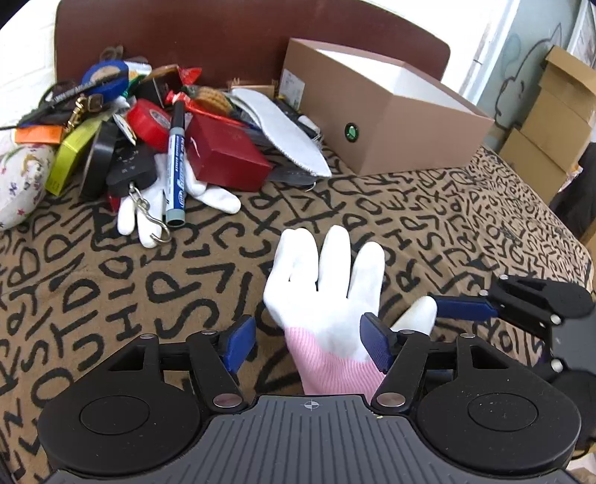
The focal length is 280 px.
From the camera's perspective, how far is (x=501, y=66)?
0.663 meters

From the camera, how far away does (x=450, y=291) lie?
238 millimetres

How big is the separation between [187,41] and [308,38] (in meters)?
0.215

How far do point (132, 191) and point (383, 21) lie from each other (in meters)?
0.561

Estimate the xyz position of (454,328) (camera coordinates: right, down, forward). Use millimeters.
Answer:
(124, 64, 209)

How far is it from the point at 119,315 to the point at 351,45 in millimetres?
572

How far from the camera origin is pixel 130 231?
0.187m

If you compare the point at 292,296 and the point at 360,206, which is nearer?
the point at 292,296

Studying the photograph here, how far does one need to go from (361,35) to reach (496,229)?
17.34 inches

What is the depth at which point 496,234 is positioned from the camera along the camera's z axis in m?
0.335

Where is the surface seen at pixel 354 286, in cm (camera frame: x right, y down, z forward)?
(3.2, 2.3, 19.2)

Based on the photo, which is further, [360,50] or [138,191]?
[360,50]

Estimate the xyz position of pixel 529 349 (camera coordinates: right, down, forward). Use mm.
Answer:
(232, 101, 212)

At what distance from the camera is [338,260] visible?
0.651 feet

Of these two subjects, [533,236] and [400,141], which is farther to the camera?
[533,236]

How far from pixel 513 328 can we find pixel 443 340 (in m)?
0.112

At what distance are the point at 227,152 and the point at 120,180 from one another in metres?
0.096

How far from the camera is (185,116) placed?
24.2cm

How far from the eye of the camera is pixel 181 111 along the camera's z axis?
23.4cm

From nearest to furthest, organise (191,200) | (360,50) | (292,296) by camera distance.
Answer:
(292,296) → (191,200) → (360,50)

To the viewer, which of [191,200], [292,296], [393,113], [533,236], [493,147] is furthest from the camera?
[493,147]

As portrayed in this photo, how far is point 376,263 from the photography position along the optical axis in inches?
7.97

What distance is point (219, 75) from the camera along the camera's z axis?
383mm
